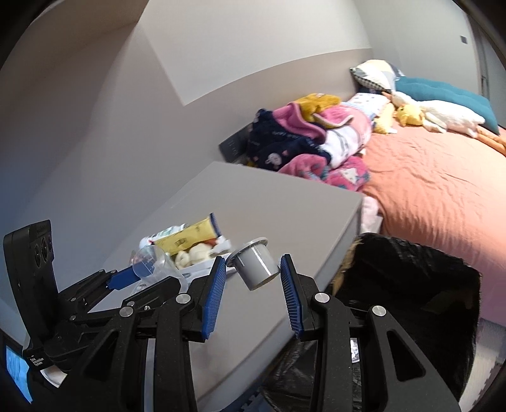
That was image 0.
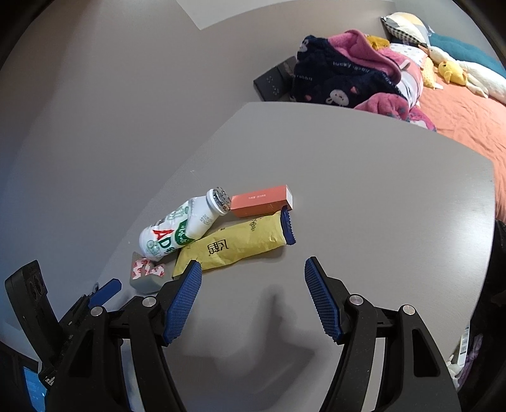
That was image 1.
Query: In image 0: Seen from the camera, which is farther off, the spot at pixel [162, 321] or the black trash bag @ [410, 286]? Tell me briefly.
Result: The black trash bag @ [410, 286], by depth.
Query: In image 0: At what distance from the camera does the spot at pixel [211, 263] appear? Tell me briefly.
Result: Roughly 28.6cm.
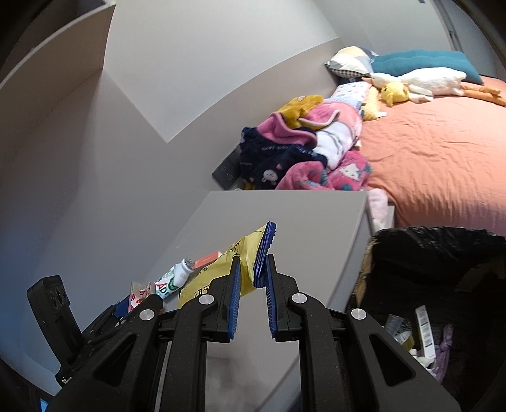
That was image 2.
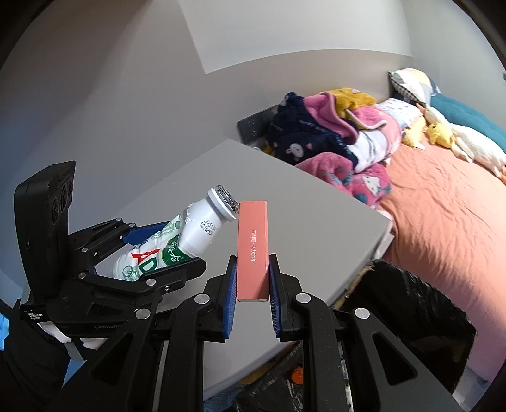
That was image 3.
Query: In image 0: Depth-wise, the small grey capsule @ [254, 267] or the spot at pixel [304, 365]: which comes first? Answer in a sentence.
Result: The small grey capsule @ [254, 267] is in front.
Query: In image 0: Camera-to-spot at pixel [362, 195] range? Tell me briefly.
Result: Looks like 30.7cm.
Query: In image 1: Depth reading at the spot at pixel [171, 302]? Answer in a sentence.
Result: It's about 7.6cm away.
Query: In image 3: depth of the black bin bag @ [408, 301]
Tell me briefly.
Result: Around 25.5cm.
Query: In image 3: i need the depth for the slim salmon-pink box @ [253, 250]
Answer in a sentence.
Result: It's about 11.4cm away.
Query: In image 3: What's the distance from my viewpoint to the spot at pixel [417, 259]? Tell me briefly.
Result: About 47.9cm.
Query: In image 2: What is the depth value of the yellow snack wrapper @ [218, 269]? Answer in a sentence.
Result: I'd say 13.8cm.
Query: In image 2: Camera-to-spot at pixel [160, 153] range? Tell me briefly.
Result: Approximately 51.4cm.
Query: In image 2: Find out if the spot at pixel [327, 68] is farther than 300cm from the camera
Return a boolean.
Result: False
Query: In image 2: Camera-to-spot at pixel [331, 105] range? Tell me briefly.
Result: Roughly 69.5cm.
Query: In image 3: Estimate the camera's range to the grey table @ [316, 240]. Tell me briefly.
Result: 26.5cm from the camera.
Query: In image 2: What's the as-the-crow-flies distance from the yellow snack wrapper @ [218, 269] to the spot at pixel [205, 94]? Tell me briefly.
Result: Around 65.6cm, point to point.
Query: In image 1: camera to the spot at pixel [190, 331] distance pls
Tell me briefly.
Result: About 17.3cm from the camera.
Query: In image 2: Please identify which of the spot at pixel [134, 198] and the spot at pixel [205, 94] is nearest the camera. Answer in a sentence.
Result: I'd say the spot at pixel [134, 198].
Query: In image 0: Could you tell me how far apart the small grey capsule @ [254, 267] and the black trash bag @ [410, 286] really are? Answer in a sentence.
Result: That's roughly 43.0cm.
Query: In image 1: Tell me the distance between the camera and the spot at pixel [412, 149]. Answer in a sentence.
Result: It's roughly 15.9cm from the lens.
